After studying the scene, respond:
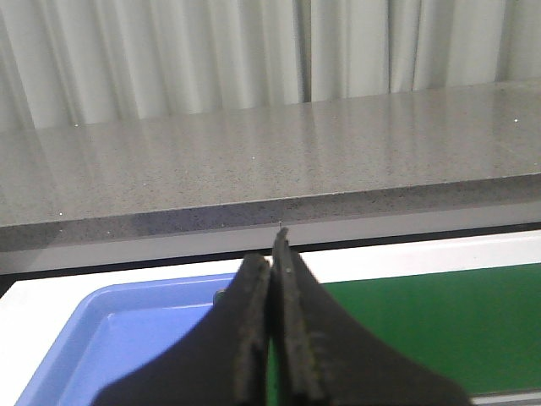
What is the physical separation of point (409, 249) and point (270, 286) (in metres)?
0.552

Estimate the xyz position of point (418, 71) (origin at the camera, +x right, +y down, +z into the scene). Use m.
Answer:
(0.406, -0.311, 1.152)

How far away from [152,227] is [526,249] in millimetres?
536

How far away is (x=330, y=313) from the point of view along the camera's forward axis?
8.3cm

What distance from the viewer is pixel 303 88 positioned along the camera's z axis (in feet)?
3.890

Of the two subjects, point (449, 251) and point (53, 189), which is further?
point (53, 189)

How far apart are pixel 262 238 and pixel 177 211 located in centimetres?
13.5

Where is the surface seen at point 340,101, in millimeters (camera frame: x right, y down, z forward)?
(195, -234, 1169)

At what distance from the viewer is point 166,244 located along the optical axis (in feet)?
2.088

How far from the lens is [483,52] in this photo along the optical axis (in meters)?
1.149

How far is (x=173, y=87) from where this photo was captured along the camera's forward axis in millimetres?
1199

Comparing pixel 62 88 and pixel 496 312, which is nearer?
pixel 496 312

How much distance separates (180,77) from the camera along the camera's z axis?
117.0cm

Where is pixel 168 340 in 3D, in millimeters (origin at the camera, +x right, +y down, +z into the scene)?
(-120, 183, 489)

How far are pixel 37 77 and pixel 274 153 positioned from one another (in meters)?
0.783

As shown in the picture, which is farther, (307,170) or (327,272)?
(307,170)

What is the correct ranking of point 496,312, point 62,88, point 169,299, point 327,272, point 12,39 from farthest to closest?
point 62,88 > point 12,39 > point 327,272 > point 169,299 > point 496,312

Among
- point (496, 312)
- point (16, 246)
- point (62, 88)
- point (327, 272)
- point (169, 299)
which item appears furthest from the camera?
point (62, 88)

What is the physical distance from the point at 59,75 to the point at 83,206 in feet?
2.332

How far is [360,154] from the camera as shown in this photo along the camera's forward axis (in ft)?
2.454

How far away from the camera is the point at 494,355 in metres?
0.339

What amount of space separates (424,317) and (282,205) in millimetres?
268

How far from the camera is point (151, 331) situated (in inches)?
19.91
